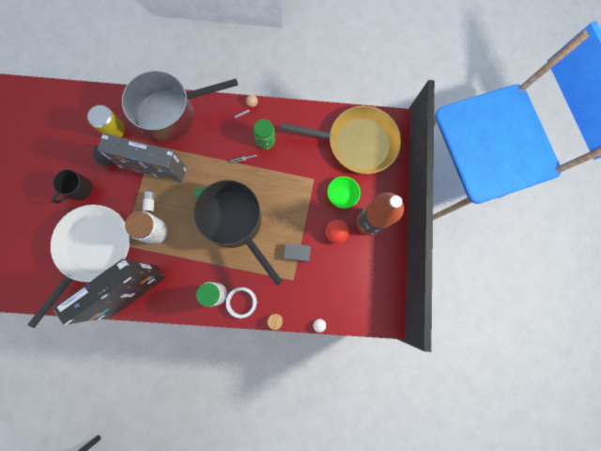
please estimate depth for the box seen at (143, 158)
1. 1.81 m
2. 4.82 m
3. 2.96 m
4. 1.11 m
4
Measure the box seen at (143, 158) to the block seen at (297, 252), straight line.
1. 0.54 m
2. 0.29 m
1
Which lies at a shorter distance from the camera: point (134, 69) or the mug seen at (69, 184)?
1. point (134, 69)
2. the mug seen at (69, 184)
2
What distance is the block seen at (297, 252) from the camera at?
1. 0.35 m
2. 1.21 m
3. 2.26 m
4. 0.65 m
2
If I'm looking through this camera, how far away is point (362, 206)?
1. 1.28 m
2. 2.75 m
1
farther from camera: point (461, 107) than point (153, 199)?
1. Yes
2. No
1
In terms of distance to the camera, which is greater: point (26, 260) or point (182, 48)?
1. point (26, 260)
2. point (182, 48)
2
